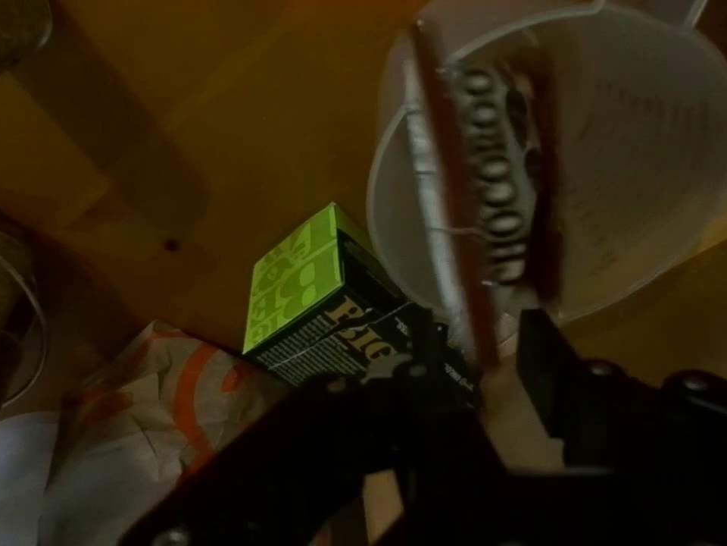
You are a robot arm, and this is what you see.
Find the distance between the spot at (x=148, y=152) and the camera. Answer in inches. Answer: About 12.3 inches
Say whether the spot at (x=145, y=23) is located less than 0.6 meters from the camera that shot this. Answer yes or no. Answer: Yes
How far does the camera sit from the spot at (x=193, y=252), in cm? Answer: About 35.2 centimeters
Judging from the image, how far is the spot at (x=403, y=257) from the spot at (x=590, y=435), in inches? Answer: About 4.7 inches
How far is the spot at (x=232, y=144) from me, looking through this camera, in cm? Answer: About 31.3 centimeters
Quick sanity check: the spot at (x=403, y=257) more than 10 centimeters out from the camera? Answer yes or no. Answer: Yes
